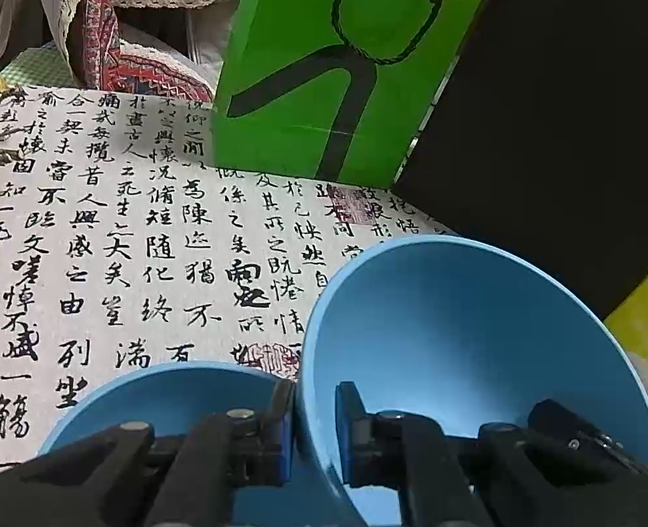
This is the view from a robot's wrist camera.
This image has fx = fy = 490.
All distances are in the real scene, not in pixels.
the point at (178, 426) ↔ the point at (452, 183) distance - 33.4 centimeters
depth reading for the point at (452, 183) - 44.3 centimeters
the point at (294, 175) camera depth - 44.3 centimeters
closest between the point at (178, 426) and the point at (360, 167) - the point at (178, 426)
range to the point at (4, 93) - 30.9 centimeters
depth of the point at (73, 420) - 16.6 centimeters
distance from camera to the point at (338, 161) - 44.2 centimeters
